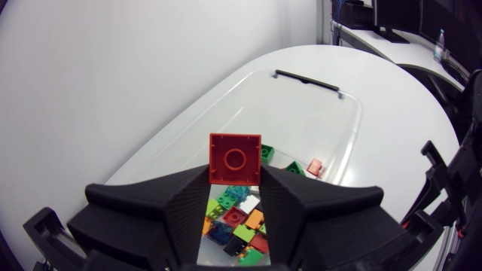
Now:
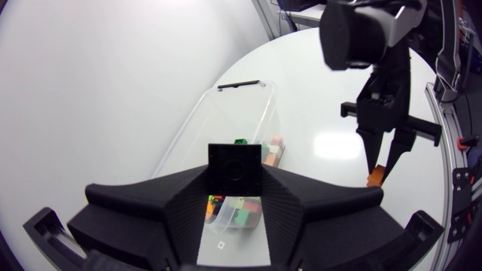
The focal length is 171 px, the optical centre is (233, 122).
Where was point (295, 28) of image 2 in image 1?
[337, 43]
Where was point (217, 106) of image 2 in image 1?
[260, 95]
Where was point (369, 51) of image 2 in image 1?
moved
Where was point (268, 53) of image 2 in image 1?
[314, 55]
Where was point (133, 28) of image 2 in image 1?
out of view
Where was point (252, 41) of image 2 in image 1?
[295, 37]
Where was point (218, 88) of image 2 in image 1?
[275, 73]
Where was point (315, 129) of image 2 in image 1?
[356, 166]
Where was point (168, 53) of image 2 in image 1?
[209, 9]
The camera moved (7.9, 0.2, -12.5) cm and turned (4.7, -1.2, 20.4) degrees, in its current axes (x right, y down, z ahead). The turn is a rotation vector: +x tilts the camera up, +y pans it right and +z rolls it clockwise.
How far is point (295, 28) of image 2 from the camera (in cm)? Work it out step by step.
Match in image 1: (337, 43)
Lens distortion: too large to triangulate
Estimated depth ≈ 127.3 cm
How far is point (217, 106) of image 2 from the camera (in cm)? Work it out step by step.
Match in image 1: (260, 95)
Lens distortion: small
Corrected for the turn = (260, 95) rotated by (-4.7, 1.2, -20.4) degrees = (255, 101)
Parallax in x = 255 - 217 = 38 px
Pixels from centre = 255 - 233 = 22 px
Depth = (focal length · move right - pixels from centre · move ahead) / parallax = (171 · 7.9 - 22 · (-12.5)) / 38 = (1350.9 - (-275)) / 38 = 1625.9 / 38 = 42.8 cm
